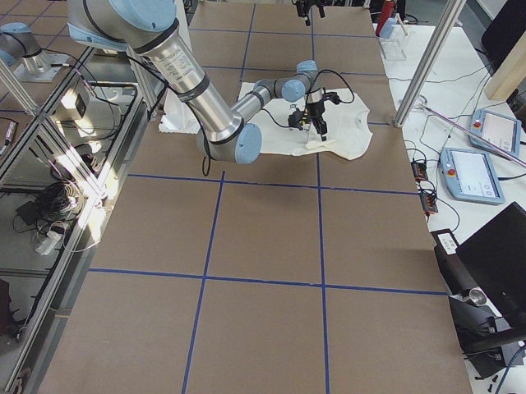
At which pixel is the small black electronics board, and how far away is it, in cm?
(419, 168), 137.3 cm
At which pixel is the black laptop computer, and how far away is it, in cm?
(494, 258), 87.0 cm
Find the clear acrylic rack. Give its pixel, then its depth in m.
(393, 38), 1.933 m
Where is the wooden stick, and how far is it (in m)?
(397, 15), 1.943 m
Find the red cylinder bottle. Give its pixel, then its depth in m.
(387, 12), 1.972 m
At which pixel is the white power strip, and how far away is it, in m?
(52, 238), 1.844 m
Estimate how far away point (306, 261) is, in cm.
105.3
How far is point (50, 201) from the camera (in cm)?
199.3
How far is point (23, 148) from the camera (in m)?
1.45
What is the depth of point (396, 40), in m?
1.94
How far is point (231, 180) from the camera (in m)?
1.26
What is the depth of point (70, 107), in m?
2.39
